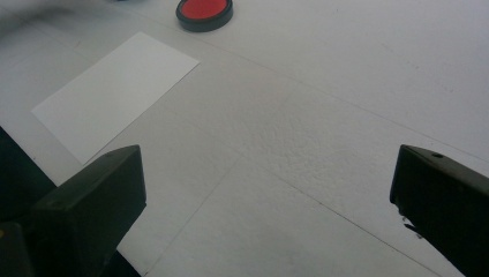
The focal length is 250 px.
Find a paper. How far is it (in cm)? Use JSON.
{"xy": [115, 91], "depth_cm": 25.4}
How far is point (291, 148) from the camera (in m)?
0.20
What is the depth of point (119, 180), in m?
0.07
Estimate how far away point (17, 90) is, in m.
0.27
